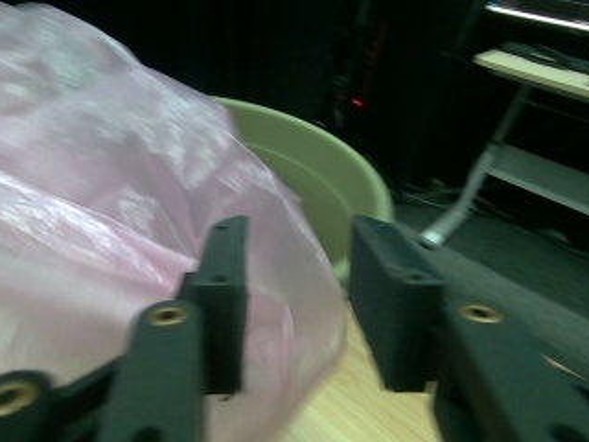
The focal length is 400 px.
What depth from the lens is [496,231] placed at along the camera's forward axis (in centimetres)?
190.4

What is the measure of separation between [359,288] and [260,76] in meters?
1.591

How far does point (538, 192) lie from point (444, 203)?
399 millimetres

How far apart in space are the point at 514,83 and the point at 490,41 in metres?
0.271

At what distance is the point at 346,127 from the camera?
2068 mm

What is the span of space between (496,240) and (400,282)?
6.494 feet

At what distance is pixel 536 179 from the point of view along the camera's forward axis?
1727 mm

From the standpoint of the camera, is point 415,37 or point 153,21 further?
point 415,37

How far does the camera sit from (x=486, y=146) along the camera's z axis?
5.766ft

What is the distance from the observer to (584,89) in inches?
46.81

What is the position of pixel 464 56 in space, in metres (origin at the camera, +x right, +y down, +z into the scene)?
(0.605, -0.589, 1.469)

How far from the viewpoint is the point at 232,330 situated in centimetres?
7.4

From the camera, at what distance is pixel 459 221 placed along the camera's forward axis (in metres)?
1.872

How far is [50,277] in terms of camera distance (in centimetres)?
13.4

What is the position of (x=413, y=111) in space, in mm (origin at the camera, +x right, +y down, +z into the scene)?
(482, -449, 1673)

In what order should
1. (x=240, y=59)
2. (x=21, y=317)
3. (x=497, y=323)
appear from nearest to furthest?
(x=497, y=323) < (x=21, y=317) < (x=240, y=59)

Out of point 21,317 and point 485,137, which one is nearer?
point 21,317
